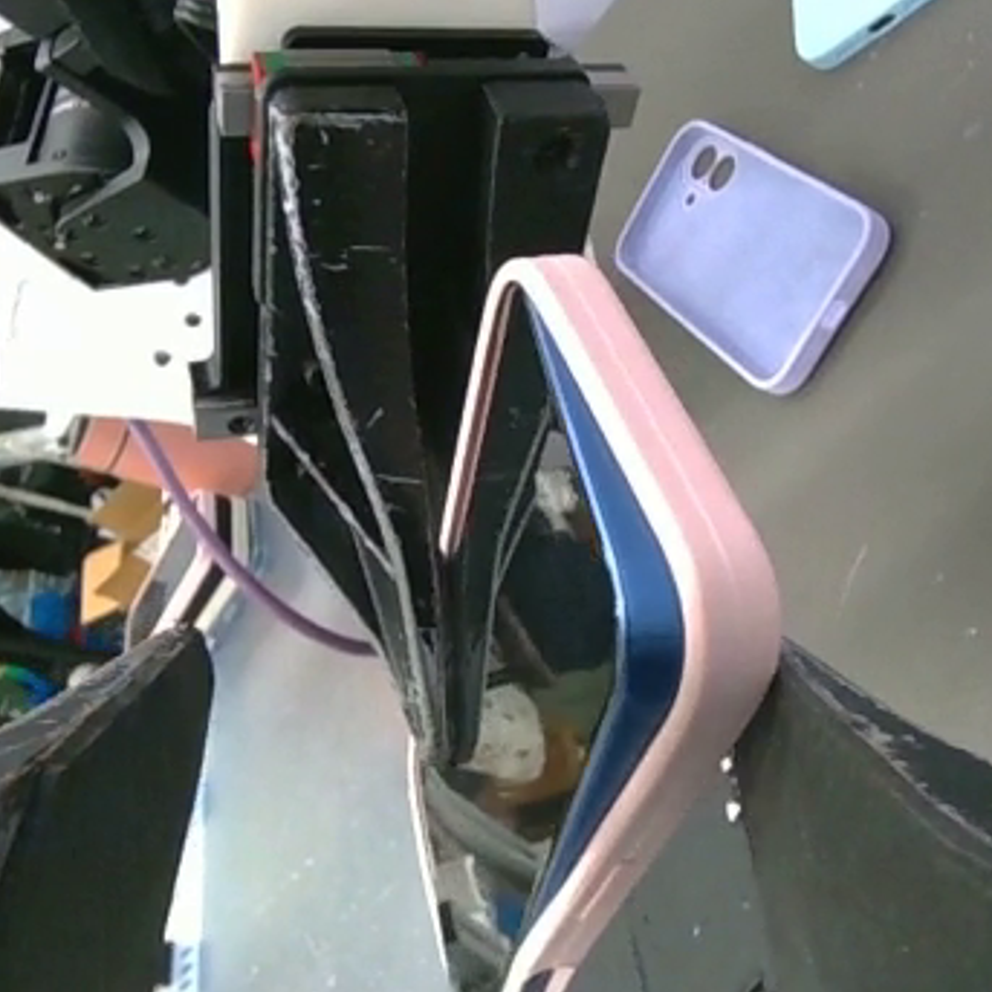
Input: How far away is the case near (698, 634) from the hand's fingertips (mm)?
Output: 40 millimetres
